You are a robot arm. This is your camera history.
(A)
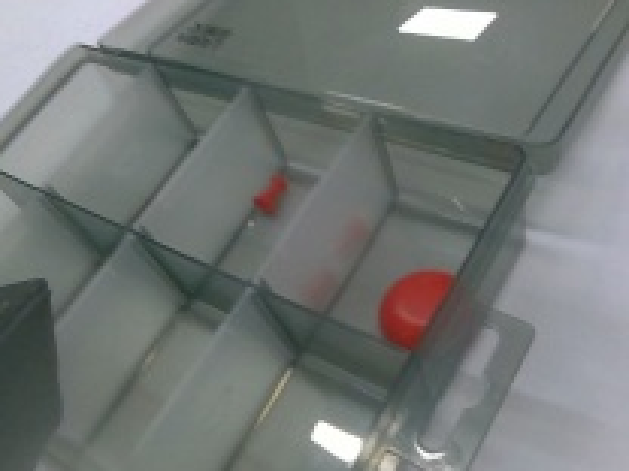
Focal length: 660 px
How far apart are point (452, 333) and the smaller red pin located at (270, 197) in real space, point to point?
The segment joining point (452, 333) and the smaller red pin located at (270, 197) has a length of 106 millimeters.
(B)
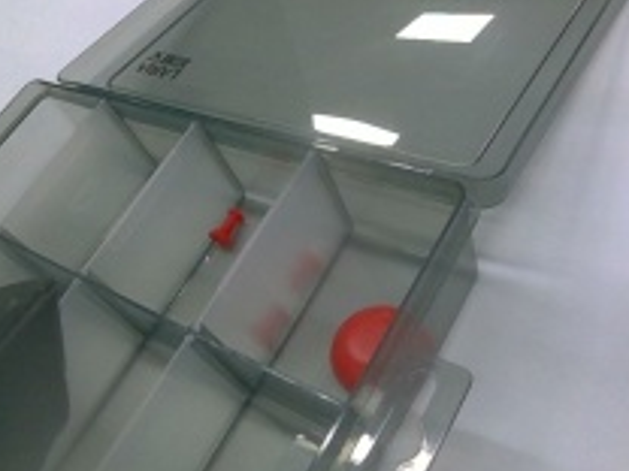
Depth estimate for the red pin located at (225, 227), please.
Measured from the camera, the red pin located at (225, 227) is 238 millimeters away.
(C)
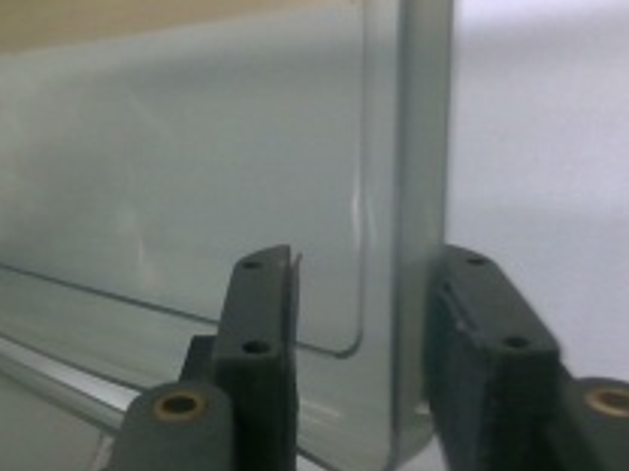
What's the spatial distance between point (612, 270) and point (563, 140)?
From point (612, 270) to point (563, 140) it is 32 millimeters.
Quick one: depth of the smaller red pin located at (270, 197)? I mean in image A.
The image puts the smaller red pin located at (270, 197) at a depth of 242 millimeters.
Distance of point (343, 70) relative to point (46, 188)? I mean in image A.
Measured in 3D, the distance from point (46, 188) to point (343, 70) is 124 millimeters.
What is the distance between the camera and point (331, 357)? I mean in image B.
Along the camera's viewing axis, point (331, 357) is 194 millimeters out.
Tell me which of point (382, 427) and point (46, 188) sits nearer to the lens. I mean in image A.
Of point (382, 427) and point (46, 188), the shallower in depth is point (382, 427).
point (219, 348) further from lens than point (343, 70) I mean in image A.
no
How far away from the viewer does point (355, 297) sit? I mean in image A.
The range from the camera to point (355, 297) is 212 millimeters.
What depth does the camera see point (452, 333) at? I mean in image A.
The image puts point (452, 333) at a depth of 155 millimeters.
